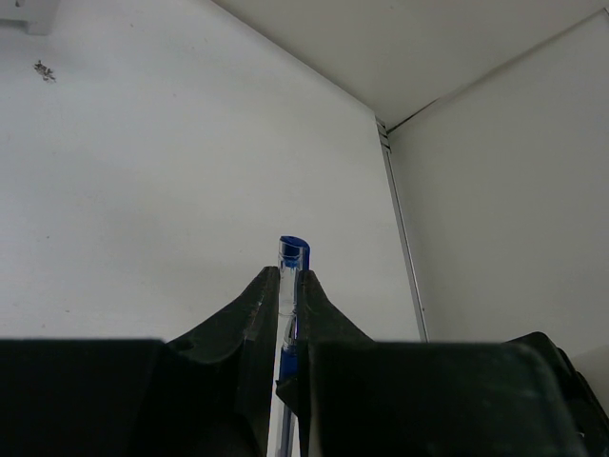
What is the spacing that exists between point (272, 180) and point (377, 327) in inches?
11.16

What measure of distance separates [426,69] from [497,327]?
527 mm

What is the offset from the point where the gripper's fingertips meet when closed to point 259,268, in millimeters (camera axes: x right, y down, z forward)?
(-46, 26, 315)

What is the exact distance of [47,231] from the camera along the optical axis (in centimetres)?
31.5

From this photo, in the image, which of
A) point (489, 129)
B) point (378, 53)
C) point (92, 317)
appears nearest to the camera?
point (92, 317)

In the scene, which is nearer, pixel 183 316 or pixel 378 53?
pixel 183 316

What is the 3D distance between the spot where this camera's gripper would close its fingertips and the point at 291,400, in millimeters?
58

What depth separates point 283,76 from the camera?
2.105 feet

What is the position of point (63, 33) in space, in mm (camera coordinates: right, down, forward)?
(-248, -210, 384)

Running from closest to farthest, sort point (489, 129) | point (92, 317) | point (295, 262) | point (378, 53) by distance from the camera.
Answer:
point (295, 262) → point (92, 317) → point (378, 53) → point (489, 129)

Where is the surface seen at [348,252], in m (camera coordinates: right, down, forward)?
(0.078, 0.030, 0.605)

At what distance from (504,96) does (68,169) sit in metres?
0.785

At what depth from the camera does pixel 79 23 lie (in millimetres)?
400

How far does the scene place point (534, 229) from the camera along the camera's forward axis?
0.675 meters

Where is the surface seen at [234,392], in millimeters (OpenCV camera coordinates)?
(-12, 28, 66)

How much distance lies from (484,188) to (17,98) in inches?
29.75

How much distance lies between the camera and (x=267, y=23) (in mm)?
618

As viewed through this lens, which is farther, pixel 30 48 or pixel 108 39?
pixel 108 39

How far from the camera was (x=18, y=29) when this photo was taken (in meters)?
0.354

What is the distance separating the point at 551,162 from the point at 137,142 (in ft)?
2.272

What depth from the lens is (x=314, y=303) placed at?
0.342ft

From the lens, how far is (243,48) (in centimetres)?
58.7

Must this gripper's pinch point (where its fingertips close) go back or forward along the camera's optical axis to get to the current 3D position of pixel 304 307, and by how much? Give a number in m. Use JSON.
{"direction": "back", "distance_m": 0.048}

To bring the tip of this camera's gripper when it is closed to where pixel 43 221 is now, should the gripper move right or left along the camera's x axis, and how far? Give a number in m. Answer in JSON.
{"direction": "left", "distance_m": 0.215}

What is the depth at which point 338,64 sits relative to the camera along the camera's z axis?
71.7 centimetres

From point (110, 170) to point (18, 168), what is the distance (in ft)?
0.251

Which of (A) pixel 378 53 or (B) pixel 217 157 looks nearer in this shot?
(B) pixel 217 157
